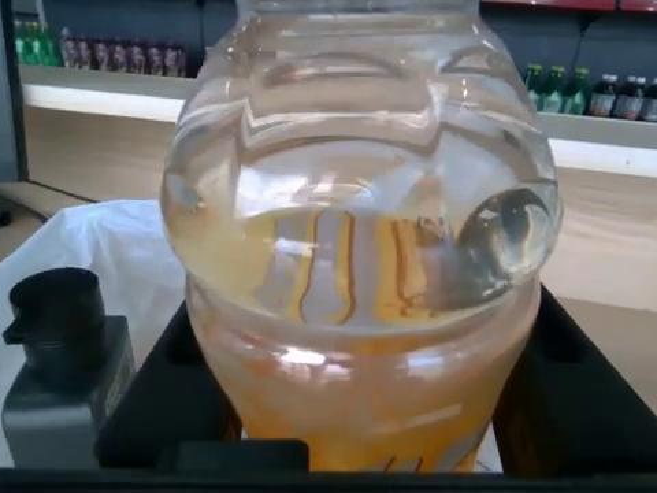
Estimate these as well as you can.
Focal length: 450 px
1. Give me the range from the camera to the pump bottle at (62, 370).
Roughly 170 mm.
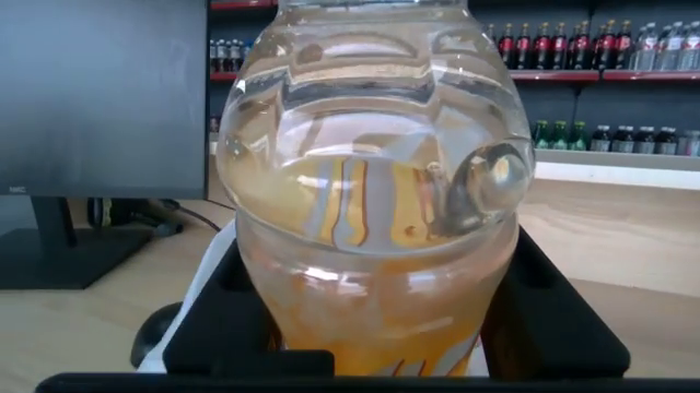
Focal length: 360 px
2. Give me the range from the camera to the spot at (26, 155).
Roughly 532 mm.
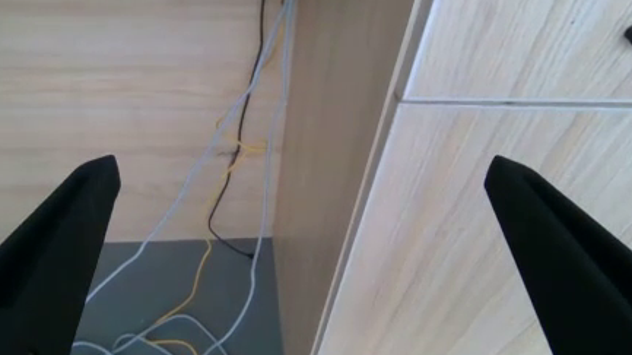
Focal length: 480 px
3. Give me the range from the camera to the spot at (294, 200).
Roughly 898 mm.
